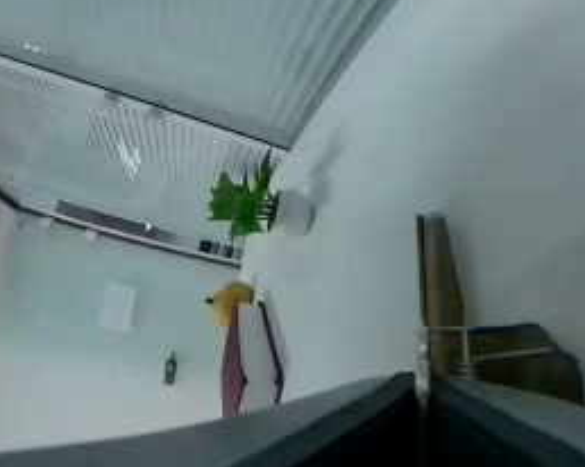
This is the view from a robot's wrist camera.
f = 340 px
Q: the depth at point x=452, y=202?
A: Approximately 7.0 inches.
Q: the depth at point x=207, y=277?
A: Approximately 107.2 inches.
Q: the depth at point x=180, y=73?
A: Approximately 24.1 inches.
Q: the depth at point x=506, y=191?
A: Approximately 5.4 inches.
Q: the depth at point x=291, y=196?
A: Approximately 17.6 inches.
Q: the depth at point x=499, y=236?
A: Approximately 5.4 inches.
